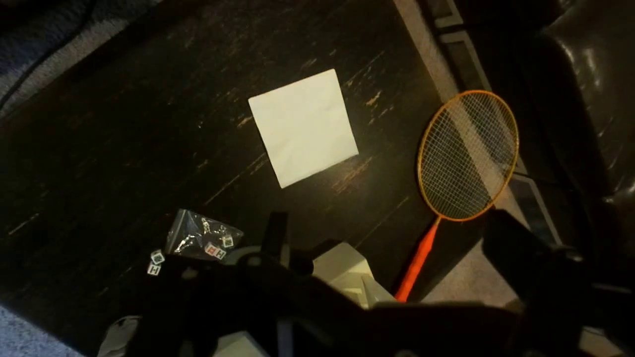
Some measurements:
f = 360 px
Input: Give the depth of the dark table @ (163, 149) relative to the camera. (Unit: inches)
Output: I'd say 22.8 inches.
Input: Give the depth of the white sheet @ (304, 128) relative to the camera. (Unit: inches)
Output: I'd say 26.1 inches.
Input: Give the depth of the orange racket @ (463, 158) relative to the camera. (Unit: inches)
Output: I'd say 31.5 inches.
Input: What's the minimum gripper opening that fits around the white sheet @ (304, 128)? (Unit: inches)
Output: My estimate is 6.6 inches.
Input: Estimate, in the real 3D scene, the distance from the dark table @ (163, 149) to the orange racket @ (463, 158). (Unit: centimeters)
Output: Just about 60.6 centimeters.
